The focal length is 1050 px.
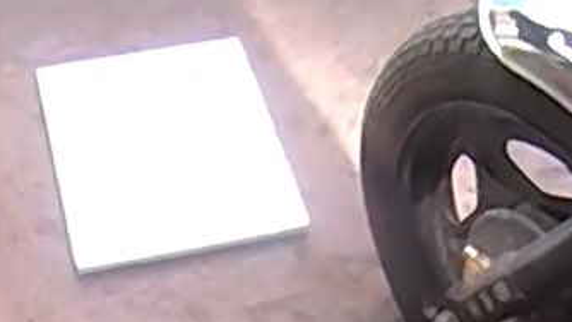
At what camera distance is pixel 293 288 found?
115.7 centimetres

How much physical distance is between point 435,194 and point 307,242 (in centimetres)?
22.6

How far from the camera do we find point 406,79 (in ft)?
3.031

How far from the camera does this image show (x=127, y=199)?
120.5 centimetres

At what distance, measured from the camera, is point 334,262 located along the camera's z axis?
1184mm

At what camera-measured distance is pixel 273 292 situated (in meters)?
1.149

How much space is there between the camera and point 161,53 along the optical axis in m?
1.337

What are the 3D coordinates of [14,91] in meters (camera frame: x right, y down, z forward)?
(-0.335, -0.086, 1.275)

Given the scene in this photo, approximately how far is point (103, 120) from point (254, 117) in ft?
0.608

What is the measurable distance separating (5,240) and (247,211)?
0.902ft

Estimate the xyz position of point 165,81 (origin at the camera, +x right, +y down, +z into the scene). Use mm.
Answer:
(-150, -100, 1306)

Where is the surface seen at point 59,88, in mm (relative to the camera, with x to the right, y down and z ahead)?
(-281, -91, 1286)

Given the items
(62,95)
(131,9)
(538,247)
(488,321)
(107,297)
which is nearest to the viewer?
(538,247)

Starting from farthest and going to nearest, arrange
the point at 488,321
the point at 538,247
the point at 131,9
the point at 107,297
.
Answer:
the point at 131,9 > the point at 107,297 > the point at 488,321 > the point at 538,247

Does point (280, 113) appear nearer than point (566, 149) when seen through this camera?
No

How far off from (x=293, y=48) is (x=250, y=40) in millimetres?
57

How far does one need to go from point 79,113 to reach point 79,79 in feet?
0.176

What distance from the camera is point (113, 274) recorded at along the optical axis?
3.740 ft

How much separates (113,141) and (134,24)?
237mm

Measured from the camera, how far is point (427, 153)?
98.9cm

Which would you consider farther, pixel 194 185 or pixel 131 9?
pixel 131 9

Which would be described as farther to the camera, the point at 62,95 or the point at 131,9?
the point at 131,9

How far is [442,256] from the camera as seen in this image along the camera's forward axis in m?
1.042
